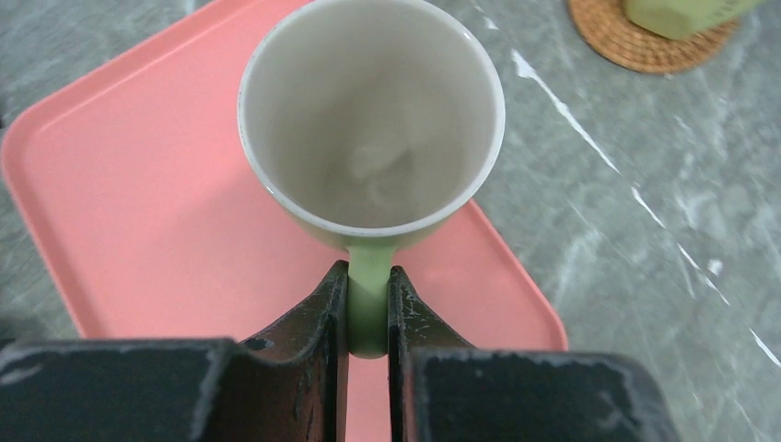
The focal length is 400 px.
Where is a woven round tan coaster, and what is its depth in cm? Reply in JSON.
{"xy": [652, 54], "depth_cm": 24.7}
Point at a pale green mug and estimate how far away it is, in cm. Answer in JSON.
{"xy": [372, 98], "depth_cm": 16.3}
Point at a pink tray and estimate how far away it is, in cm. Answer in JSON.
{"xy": [180, 258], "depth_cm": 23.1}
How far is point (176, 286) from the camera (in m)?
0.228
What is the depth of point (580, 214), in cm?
23.4
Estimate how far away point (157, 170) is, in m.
0.242
